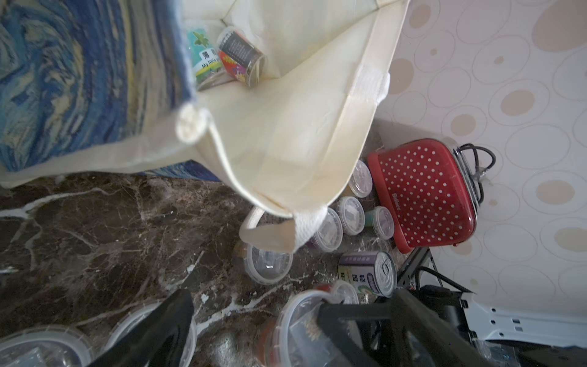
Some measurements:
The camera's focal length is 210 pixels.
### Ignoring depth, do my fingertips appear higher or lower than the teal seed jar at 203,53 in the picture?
Lower

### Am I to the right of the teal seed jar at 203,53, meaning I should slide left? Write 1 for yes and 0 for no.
1

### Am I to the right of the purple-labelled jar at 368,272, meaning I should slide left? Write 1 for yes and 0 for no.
0

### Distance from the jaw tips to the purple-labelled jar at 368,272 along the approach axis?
Approx. 19.7 centimetres

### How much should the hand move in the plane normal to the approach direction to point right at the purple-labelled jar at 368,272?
Right 13.8 centimetres / down 21.1 centimetres

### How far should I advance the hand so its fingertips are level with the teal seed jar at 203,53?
Approx. 26.2 centimetres

